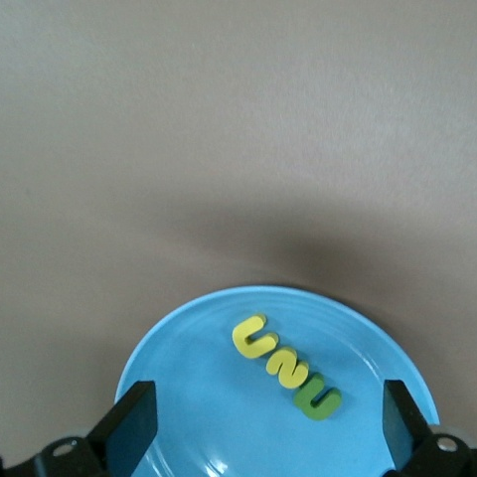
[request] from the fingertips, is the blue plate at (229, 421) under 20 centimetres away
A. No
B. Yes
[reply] B
